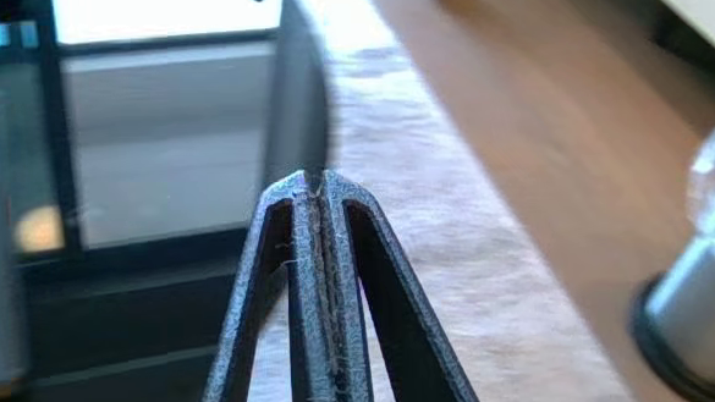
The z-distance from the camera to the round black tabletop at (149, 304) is 44cm.
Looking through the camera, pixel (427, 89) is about 142cm away.
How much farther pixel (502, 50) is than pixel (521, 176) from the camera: 26cm.
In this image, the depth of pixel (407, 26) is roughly 157cm.
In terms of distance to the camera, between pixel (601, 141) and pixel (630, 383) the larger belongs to pixel (601, 141).
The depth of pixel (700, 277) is 100cm.
